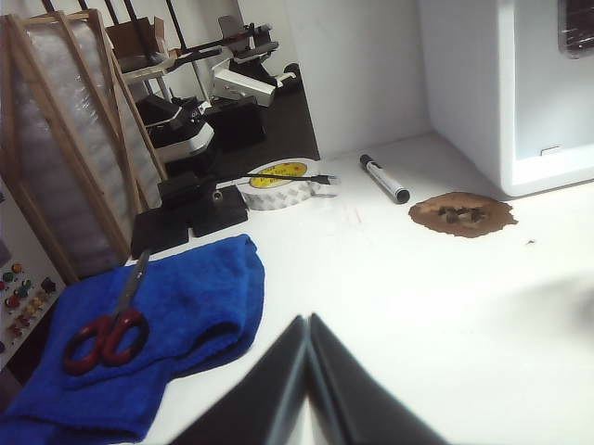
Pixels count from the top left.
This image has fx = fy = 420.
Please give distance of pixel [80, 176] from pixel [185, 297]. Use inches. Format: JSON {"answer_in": 71.4}
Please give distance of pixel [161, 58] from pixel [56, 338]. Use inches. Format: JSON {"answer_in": 154.4}
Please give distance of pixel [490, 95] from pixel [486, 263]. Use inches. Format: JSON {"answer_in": 6.5}
